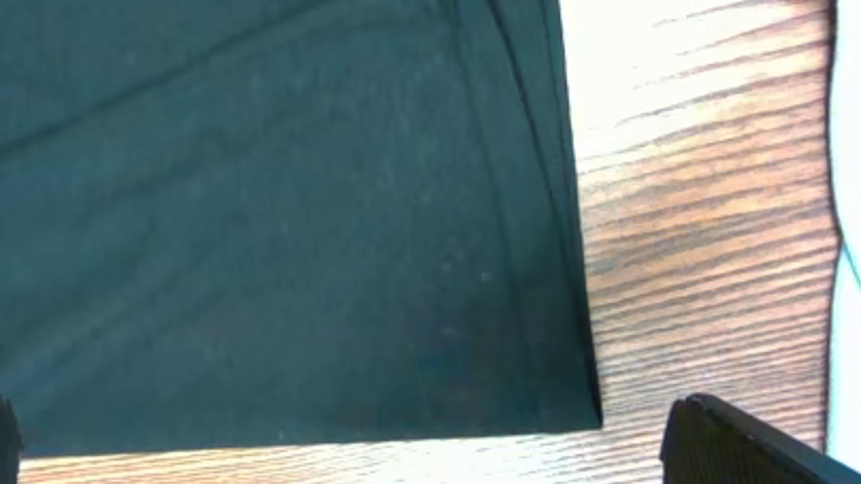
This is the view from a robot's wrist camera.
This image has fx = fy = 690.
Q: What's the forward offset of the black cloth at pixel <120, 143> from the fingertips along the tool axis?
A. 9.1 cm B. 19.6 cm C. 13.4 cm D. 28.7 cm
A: B
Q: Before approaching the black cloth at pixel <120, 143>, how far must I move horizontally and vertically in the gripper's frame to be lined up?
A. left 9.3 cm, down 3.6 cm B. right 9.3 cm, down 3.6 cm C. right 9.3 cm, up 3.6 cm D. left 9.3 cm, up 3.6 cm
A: A
